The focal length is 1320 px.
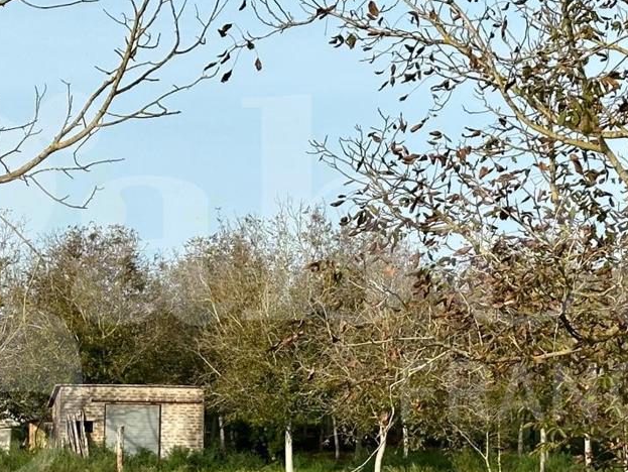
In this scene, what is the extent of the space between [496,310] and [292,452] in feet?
129

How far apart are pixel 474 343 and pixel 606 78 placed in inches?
92.8

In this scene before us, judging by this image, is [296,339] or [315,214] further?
[315,214]

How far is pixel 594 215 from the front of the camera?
9028mm

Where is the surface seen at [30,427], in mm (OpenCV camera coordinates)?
(-10858, 7337, 50632)

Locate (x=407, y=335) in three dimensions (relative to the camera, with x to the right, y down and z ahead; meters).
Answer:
(0.67, 0.71, 9.41)

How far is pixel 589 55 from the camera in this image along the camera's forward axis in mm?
8910

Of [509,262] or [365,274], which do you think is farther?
[365,274]

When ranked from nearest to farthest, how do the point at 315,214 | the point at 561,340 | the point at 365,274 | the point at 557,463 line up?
the point at 561,340 < the point at 365,274 < the point at 557,463 < the point at 315,214

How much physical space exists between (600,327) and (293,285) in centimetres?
3617

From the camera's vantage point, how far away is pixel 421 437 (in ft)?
137

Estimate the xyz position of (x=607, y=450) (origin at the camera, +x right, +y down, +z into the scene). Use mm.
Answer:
(2012, 1468, 8932)

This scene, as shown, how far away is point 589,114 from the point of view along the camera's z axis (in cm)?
660

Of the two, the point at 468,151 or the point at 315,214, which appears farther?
the point at 315,214

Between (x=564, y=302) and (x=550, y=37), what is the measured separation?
2048 mm

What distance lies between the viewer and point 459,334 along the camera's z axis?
30.0 ft

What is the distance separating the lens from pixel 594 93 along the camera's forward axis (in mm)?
6743

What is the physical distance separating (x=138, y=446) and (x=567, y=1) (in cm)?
3771

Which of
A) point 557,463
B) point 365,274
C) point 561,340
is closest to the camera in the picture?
point 561,340

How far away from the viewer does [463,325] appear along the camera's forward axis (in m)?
9.10

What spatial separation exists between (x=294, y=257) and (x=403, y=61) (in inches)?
1555

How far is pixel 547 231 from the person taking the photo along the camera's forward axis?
902 cm

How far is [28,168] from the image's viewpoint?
7.05 metres
